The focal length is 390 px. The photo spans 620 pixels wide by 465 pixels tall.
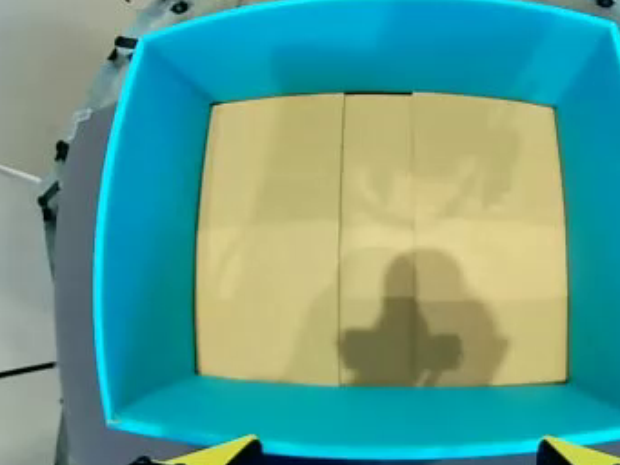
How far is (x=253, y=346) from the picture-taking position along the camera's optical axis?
34.7 centimetres

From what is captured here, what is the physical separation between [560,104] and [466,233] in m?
0.166

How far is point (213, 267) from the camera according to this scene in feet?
1.211

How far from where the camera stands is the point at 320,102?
37.2 cm

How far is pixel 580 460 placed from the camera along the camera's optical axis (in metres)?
0.060

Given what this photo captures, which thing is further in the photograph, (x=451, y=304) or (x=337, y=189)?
(x=337, y=189)

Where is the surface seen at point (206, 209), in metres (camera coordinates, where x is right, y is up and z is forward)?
(-0.105, 0.025, 0.381)

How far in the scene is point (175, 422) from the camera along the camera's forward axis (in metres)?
0.222

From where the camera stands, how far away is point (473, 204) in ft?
1.058

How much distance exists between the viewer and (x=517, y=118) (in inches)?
12.85

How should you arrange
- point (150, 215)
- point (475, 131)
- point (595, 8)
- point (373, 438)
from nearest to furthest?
point (373, 438) < point (150, 215) < point (475, 131) < point (595, 8)

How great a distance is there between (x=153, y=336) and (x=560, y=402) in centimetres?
33.0

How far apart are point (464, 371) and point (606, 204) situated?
0.617 ft

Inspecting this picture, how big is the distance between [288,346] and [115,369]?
0.523 ft

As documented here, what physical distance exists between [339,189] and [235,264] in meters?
0.119

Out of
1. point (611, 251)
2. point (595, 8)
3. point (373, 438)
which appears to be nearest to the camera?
point (373, 438)

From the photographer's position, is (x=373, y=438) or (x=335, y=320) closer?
(x=373, y=438)

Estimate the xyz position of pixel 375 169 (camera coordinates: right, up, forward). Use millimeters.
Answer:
(58, 58, 349)

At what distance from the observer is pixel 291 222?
0.358m

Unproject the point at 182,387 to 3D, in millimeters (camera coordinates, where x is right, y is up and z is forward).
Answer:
(-117, -127, 304)

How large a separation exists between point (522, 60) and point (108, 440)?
1.939 ft

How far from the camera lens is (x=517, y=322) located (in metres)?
0.296

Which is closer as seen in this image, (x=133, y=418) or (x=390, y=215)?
(x=133, y=418)
